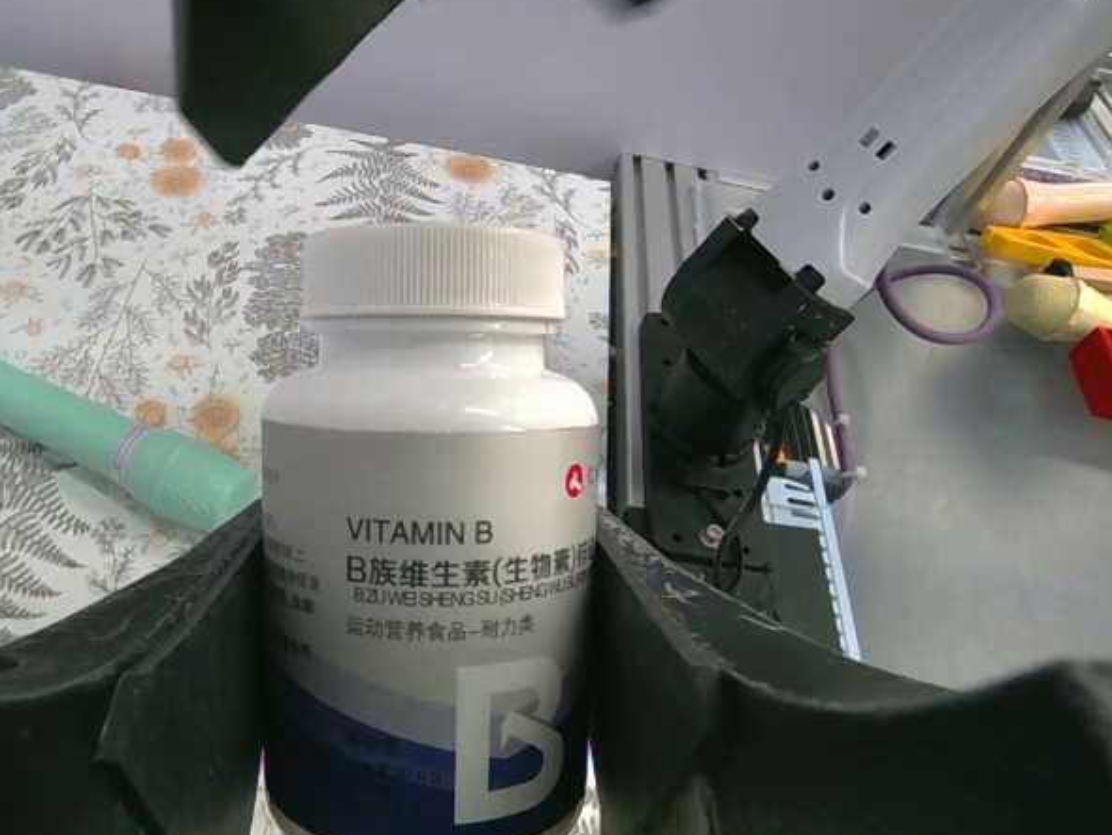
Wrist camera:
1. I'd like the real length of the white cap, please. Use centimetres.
3.5
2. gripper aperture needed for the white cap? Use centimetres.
1.1
